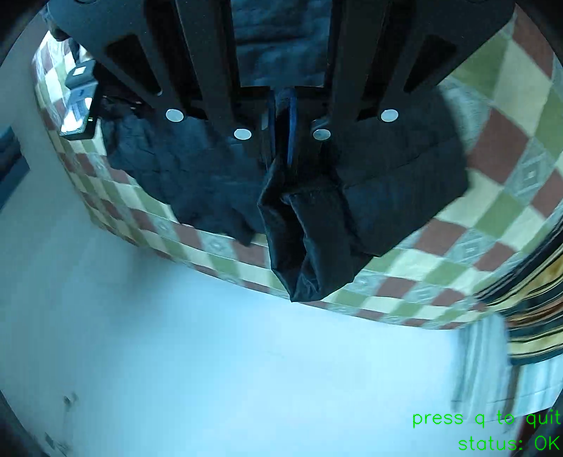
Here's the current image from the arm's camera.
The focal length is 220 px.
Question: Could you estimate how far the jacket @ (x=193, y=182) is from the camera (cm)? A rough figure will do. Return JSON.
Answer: {"answer_cm": 38}

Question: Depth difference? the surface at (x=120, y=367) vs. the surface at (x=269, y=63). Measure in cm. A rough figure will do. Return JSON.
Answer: {"answer_cm": 39}

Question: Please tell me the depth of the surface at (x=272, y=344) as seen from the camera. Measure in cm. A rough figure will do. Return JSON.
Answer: {"answer_cm": 68}

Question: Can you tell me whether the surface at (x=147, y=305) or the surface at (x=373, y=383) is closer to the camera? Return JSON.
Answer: {"answer": "surface at (x=373, y=383)"}

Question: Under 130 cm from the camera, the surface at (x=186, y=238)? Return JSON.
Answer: {"answer": true}

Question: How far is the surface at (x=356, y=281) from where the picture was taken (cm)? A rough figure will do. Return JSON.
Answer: {"answer_cm": 53}

